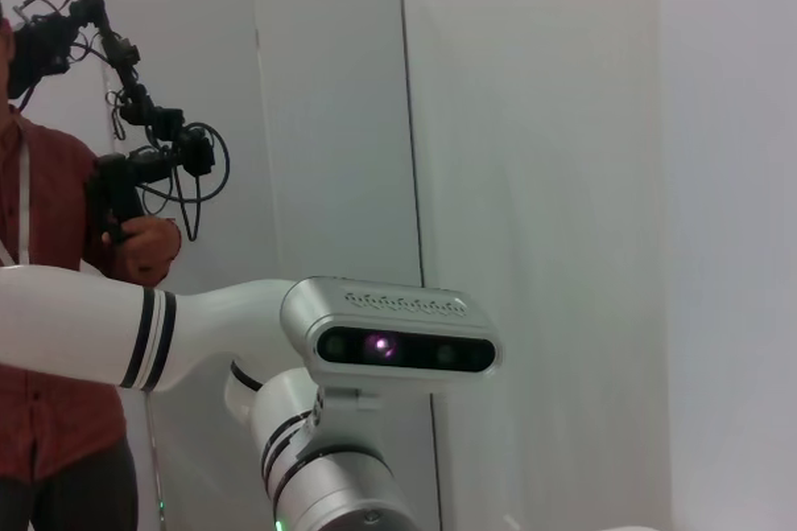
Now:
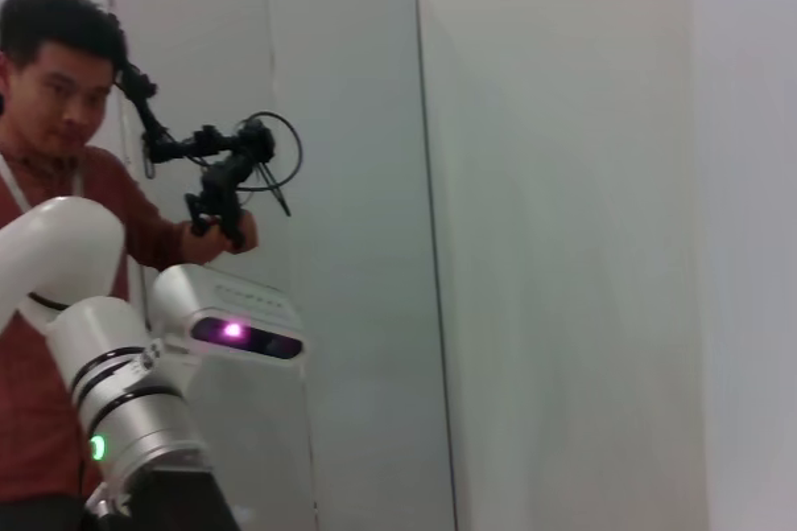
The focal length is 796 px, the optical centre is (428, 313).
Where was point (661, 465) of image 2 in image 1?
[631, 438]
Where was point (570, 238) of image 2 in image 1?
[549, 220]
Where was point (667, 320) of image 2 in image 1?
[638, 300]
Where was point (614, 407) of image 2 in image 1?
[588, 382]
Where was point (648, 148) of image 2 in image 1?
[623, 135]
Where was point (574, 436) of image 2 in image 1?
[551, 410]
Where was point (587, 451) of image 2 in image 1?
[563, 424]
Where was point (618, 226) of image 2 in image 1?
[594, 209]
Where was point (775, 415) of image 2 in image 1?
[730, 391]
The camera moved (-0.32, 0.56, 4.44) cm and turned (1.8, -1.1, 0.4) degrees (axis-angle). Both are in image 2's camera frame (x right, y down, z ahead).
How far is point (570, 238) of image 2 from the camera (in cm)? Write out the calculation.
Match in image 1: (549, 220)
Lens distortion: small
Without the rotation = (549, 220) rotated by (-1.8, 1.1, -0.4) degrees = (564, 244)
Parallax in x = 564 - 570 = -6 px, too small to triangulate
Estimated depth ≈ 126.8 cm
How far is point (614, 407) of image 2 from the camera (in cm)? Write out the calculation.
Match in image 1: (588, 382)
Lens distortion: small
Without the rotation = (588, 382) rotated by (-1.8, 1.1, -0.4) degrees = (605, 406)
Parallax in x = 605 - 614 = -9 px, too small to triangulate
Estimated depth ≈ 118.4 cm
